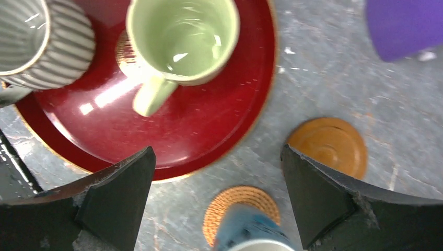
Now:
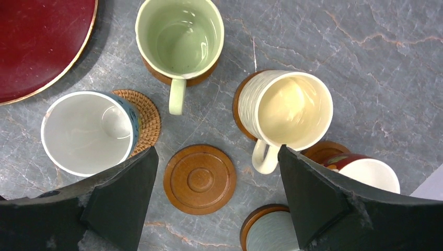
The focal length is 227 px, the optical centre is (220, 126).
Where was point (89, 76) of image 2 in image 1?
[221, 165]
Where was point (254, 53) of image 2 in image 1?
[392, 181]
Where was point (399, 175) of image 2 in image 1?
out of view
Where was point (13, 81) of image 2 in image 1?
hidden
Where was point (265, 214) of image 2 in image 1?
out of view
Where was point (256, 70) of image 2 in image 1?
hidden
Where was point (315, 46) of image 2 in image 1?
out of view
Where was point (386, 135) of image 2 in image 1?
out of view
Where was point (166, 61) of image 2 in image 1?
hidden
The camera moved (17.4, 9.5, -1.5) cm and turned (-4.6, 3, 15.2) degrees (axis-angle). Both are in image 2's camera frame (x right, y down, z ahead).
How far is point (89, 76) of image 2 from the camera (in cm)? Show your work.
Match in image 1: (221, 165)
Lens distortion: small
Without the rotation = (221, 165) rotated by (4.6, -3, -15.2) degrees = (217, 147)
Parallax in x = 217 - 89 = 128 px
Pixels from centre = 217 - 220 = -3 px
Depth = (focal length · move right - pixels from centre · move ahead) / parallax = (227 · 17.4 - (-3) · (-1.5)) / 128 = (3949.8 - 4.5) / 128 = 3945.3 / 128 = 30.8 cm
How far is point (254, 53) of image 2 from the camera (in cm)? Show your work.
Match in image 1: (392, 181)
Lens distortion: small
Without the rotation = (392, 181) rotated by (4.6, -3, -15.2) degrees = (378, 118)
Parallax in x = 378 - 254 = 124 px
Pixels from centre = 378 - 220 = 158 px
Depth = (focal length · move right - pixels from centre · move ahead) / parallax = (227 · 17.4 - 158 · (-1.5)) / 124 = (3949.8 - (-237)) / 124 = 4186.8 / 124 = 33.8 cm
